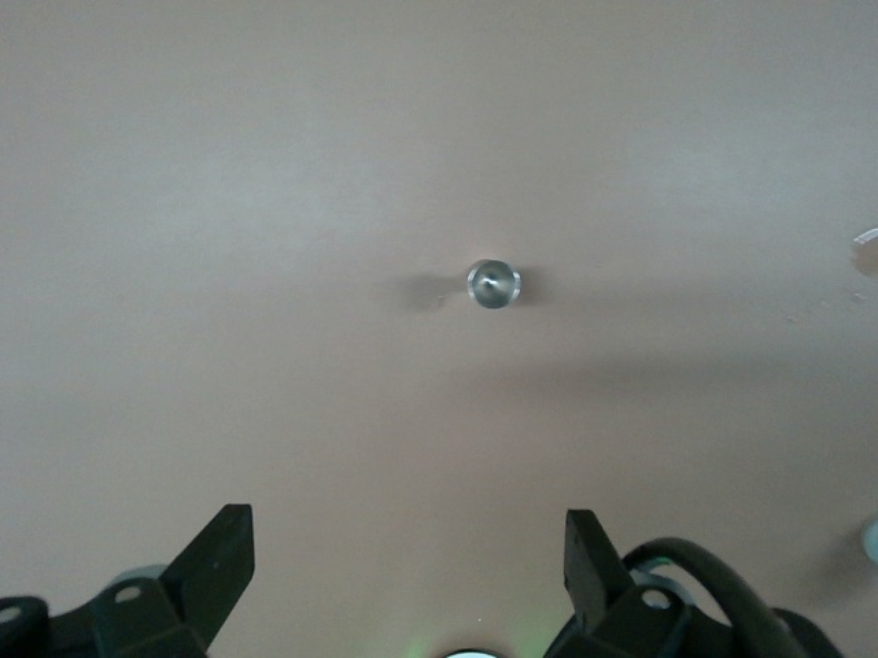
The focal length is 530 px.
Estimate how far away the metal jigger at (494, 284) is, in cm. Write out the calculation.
Actual span ≈ 6.5 cm
Edge pixels: (467, 284), (521, 284)
Span in the image = 521 - 467 = 54 px
Distance = focal length × actual span / span in the image = 530 × 6.5 / 54 = 63.8 cm
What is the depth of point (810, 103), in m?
0.595
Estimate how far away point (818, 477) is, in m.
0.675
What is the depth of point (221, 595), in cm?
13.1
